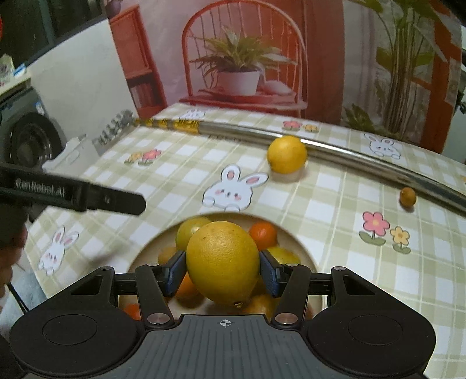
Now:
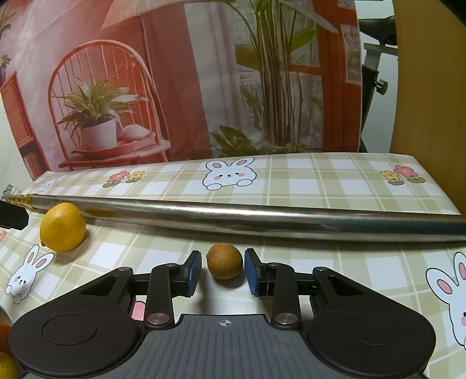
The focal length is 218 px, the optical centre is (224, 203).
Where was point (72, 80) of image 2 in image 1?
[218, 26]
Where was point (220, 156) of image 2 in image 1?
[346, 126]
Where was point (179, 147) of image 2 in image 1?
[312, 111]
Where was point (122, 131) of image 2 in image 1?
[264, 84]
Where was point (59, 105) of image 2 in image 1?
[196, 45]
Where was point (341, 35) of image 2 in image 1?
[448, 65]
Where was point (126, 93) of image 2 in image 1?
[278, 53]
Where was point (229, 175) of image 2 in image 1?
[384, 148]
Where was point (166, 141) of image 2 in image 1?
[304, 102]
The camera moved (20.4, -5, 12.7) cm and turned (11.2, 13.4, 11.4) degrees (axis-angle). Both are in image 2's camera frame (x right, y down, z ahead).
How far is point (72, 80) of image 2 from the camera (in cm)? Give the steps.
Match in image 1: (218, 26)
Lens distortion: too large to triangulate
Estimated depth: about 44.3 cm
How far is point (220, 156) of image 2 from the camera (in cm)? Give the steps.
Match in image 1: (346, 126)
Lens distortion: too large to triangulate
Estimated depth: about 56.7 cm
